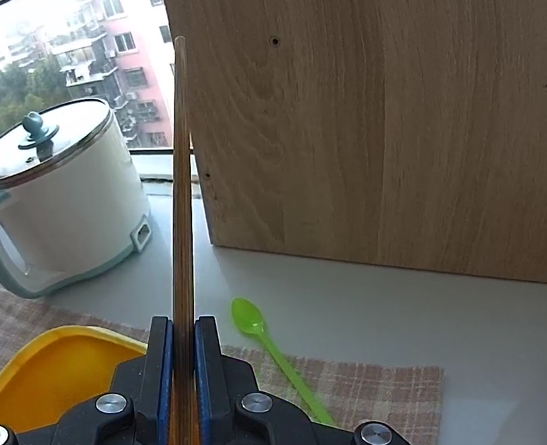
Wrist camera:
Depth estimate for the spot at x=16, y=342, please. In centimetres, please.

32.0 centimetres

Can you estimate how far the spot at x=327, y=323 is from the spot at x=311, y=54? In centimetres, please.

22.0 centimetres

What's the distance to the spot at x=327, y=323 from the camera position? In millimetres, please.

327 millimetres

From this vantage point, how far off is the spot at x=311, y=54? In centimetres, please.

27.6 centimetres

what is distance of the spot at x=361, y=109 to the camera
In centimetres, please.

29.2 centimetres

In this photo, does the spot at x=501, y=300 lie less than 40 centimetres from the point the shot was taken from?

yes

